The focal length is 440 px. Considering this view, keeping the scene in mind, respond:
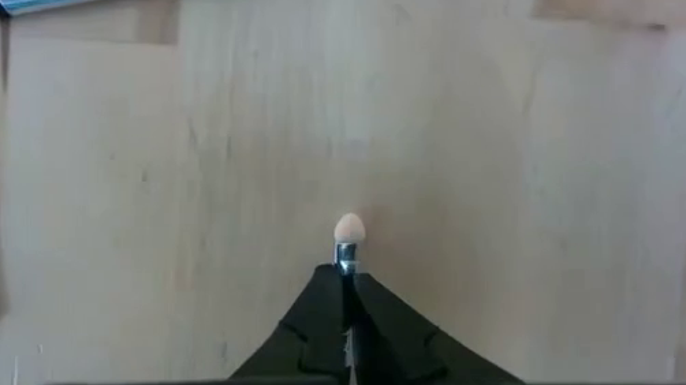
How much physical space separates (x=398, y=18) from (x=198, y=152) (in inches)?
2.27

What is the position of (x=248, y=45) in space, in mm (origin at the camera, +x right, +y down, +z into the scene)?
(-23, -35, 106)

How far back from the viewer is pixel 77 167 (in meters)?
0.104

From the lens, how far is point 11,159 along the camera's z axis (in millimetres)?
103

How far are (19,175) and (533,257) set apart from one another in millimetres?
127

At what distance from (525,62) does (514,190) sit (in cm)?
3.1

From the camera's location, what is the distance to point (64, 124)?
0.104m

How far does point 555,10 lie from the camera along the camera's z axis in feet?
0.362

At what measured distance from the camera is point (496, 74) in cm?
11.0

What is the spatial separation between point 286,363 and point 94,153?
0.076 m

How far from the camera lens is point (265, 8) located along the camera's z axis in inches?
4.20

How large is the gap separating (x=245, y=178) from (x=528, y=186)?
0.223ft

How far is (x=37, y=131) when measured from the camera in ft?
0.339

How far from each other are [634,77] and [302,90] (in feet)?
0.259

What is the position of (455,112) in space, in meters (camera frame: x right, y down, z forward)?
(0.027, -0.019, 0.109)

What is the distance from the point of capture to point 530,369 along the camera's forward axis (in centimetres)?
11.0

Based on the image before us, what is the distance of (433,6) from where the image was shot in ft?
0.358

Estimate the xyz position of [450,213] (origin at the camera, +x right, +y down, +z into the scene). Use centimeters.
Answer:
(2.5, 0.5, 10.9)
